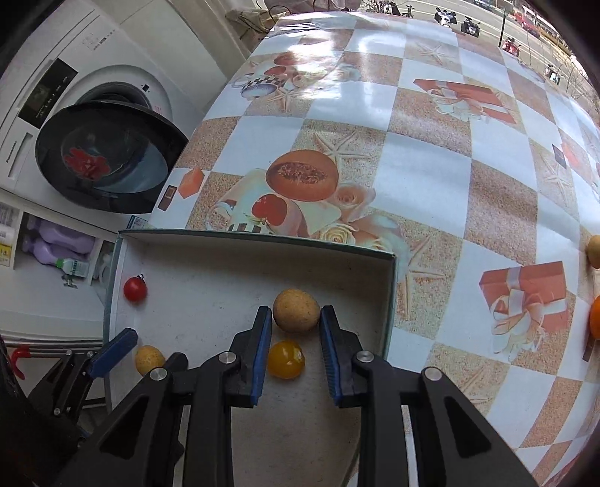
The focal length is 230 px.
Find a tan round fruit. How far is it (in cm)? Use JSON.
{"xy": [296, 311], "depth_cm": 11.2}
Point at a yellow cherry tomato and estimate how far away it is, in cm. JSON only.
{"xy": [286, 357], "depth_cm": 11.3}
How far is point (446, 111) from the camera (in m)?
0.128
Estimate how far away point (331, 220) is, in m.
0.141
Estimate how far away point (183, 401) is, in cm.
6.2
